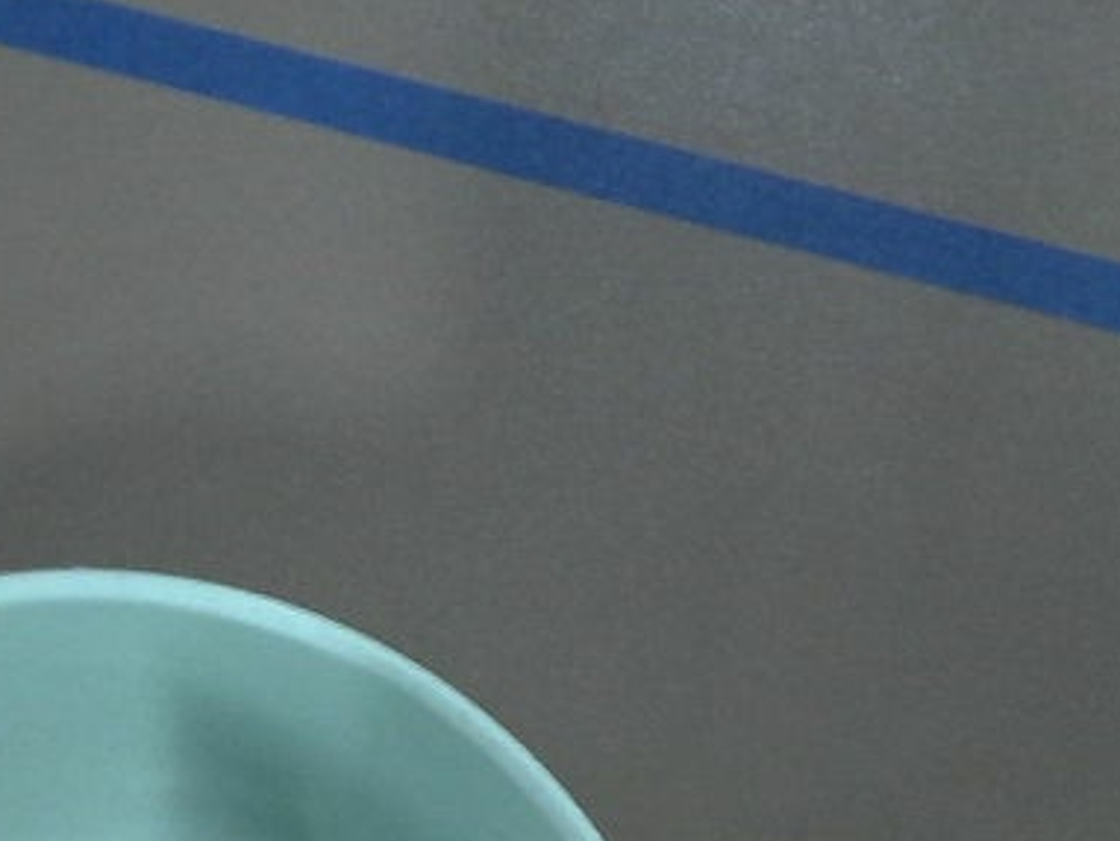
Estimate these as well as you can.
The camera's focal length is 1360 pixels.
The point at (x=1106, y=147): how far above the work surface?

It's 0.0 in up.

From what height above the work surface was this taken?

The camera is at 7.7 in.

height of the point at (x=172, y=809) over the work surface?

Its height is 0.6 in.

